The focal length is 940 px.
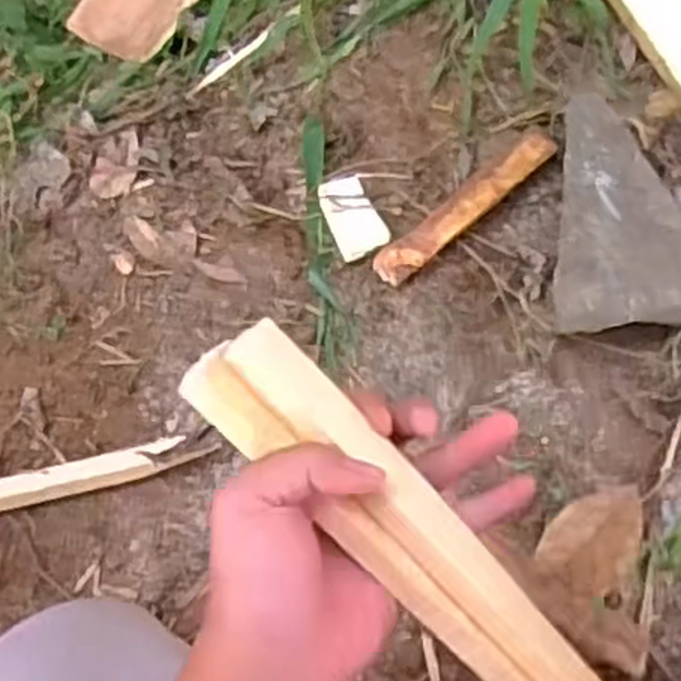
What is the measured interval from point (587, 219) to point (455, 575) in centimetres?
33.9

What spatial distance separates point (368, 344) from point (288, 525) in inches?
13.52

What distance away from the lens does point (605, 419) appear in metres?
0.69

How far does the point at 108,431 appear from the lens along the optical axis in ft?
2.40

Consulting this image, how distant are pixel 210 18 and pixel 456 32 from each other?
0.26m

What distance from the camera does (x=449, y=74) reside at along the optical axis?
0.76 meters

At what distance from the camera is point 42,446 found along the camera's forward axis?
0.73 m

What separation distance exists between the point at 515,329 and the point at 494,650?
12.97 inches

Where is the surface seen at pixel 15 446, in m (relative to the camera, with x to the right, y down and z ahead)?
(-0.251, 0.081, 0.735)

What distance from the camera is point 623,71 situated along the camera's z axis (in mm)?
744

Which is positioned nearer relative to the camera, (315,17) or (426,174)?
(426,174)

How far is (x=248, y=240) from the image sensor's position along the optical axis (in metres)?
0.78

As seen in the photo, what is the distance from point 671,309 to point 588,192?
0.10 m

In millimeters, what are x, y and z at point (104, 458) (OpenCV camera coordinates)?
(-175, 87, 705)

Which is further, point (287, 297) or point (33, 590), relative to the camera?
point (287, 297)

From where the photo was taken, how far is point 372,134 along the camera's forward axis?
0.78 metres

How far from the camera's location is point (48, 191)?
0.86 metres

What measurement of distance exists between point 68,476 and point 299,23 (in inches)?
17.55

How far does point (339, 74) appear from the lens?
2.684 feet

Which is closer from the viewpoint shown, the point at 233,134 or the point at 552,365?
the point at 552,365

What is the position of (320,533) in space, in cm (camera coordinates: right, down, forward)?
(-0.9, 8.6, 42.5)

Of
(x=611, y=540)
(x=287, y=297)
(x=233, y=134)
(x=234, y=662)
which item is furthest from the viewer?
(x=233, y=134)

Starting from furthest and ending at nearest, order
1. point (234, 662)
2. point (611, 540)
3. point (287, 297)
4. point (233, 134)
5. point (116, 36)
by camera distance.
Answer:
1. point (116, 36)
2. point (233, 134)
3. point (287, 297)
4. point (611, 540)
5. point (234, 662)
